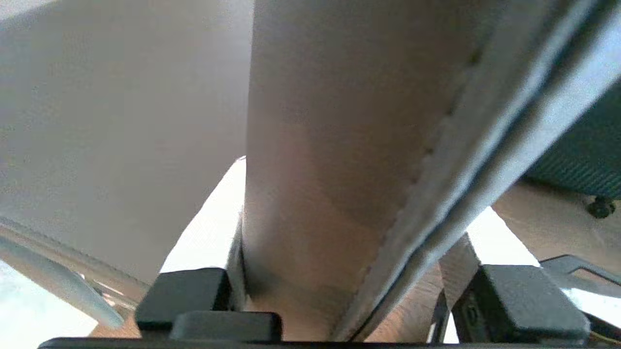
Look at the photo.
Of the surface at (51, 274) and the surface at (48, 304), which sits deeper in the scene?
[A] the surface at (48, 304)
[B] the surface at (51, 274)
A
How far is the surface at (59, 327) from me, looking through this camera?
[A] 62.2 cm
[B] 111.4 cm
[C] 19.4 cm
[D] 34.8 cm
A
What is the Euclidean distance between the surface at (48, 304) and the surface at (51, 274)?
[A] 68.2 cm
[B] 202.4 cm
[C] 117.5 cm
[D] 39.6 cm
D
